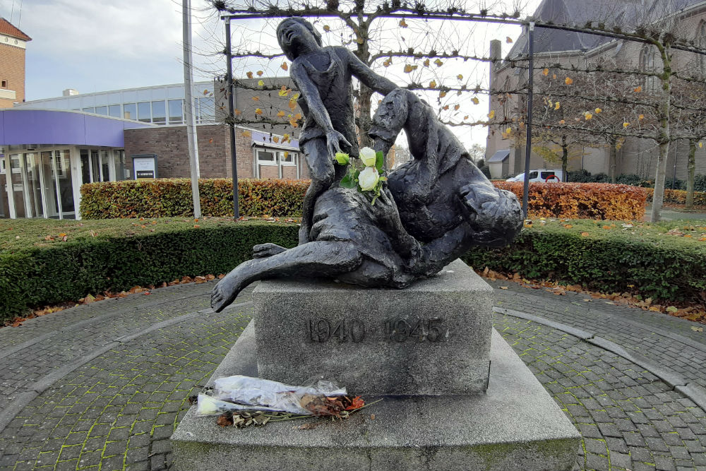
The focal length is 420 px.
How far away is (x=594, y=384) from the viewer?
3754 millimetres

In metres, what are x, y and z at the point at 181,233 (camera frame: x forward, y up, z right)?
(7.53, 0.04, -3.05)

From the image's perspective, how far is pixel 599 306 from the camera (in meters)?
6.04

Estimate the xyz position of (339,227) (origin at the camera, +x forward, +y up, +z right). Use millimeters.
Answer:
(3059, 61, -99)

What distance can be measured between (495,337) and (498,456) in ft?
6.05

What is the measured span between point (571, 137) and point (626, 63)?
687 cm

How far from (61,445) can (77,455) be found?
21 centimetres

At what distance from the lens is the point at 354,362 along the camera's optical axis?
3.06 meters

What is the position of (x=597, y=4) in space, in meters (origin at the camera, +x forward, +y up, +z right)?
(11.19, 6.09, 6.45)

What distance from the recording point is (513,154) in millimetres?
39531

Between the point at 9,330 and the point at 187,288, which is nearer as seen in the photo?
the point at 9,330

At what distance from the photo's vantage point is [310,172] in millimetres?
3445

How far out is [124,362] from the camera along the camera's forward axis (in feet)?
13.8

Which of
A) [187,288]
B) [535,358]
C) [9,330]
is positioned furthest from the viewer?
[187,288]

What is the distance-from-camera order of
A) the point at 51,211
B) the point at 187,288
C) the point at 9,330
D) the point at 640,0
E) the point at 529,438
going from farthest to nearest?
the point at 51,211, the point at 640,0, the point at 187,288, the point at 9,330, the point at 529,438

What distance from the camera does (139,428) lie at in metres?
3.10

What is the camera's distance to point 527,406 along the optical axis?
2.86m

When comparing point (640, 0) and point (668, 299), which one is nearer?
point (668, 299)

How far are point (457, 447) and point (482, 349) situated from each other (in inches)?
29.9

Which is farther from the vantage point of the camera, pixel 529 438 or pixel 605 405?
pixel 605 405

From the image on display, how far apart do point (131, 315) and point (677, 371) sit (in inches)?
248

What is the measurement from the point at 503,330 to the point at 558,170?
102 feet

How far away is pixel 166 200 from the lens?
43.7ft
